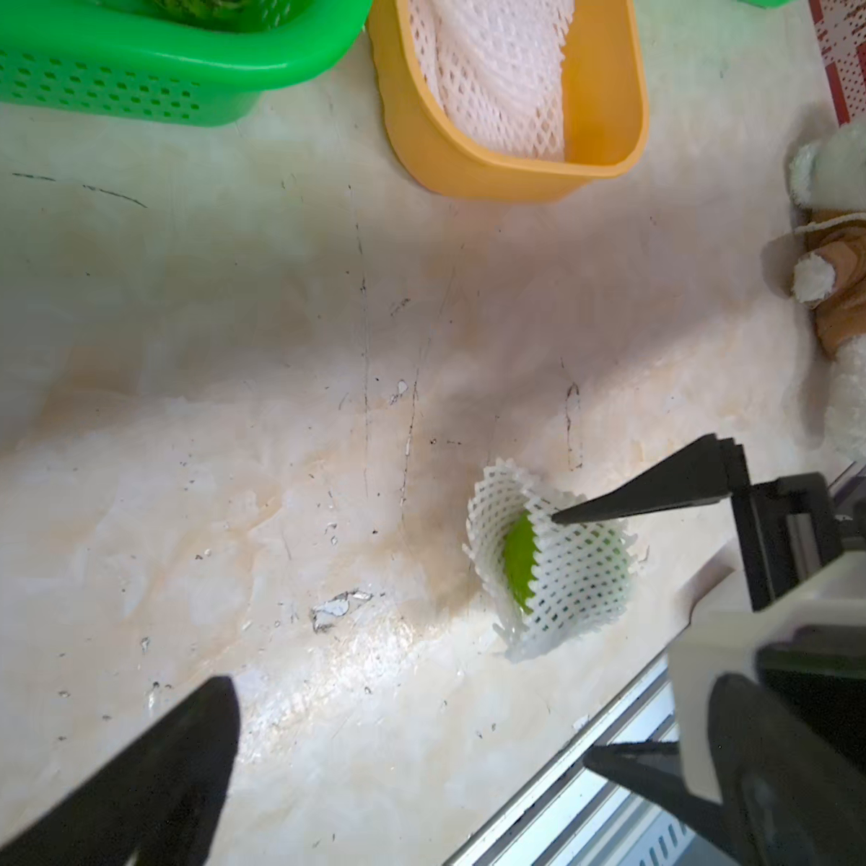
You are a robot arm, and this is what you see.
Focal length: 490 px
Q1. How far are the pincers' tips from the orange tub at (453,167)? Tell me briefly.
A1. Looks like 249 millimeters.

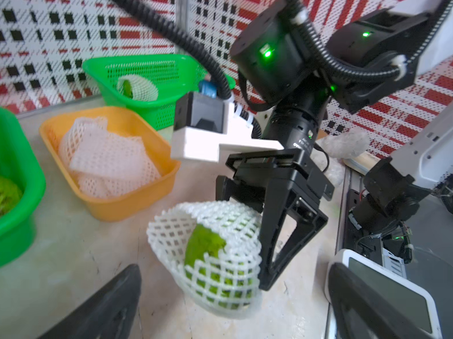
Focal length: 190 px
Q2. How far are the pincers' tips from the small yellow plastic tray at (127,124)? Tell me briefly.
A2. Looks like 447 millimeters.

